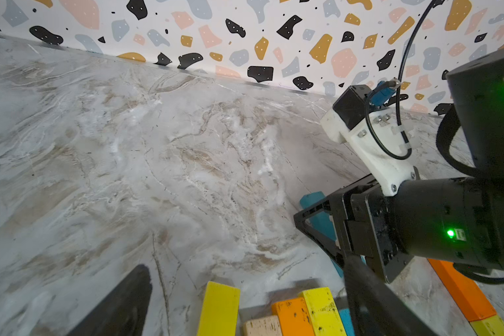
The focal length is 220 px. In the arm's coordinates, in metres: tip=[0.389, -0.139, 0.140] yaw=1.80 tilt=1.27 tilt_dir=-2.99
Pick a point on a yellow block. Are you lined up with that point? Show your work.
Yellow block: pixel (219, 311)
Going straight down, the gripper lands at: (205, 325)
Gap right in the picture ≈ 0.011 m
Gap up in the picture ≈ 0.009 m
Picture right, in the arm's axes = (cos(yaw), sin(yaw)) = (cos(1.80), sin(1.80)) = (-0.227, 0.974)
Picture up, in the arm's axes = (-sin(yaw), cos(yaw)) = (-0.974, -0.227)
Move = gap right * picture right + gap up * picture up = 0.011 * (-0.227, 0.974) + 0.009 * (-0.974, -0.227) = (-0.011, 0.009) m
Target = tip + move = (0.389, -0.139) + (-0.011, 0.009) = (0.378, -0.130) m
Distance to move = sqrt((-0.011)^2 + 0.009^2) = 0.014 m
Lined up (within 0.02 m)? 0.014 < 0.02, so yes
